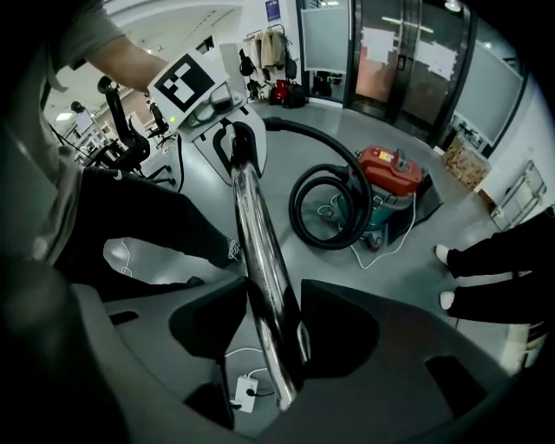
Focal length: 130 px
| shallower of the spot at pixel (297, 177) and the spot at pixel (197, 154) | the spot at pixel (297, 177) |
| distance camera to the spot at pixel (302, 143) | 1266 mm |
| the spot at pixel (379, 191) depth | 410 mm |
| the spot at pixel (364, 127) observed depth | 1444 mm |
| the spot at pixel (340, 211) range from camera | 664 mm |
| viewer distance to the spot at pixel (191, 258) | 736 mm |
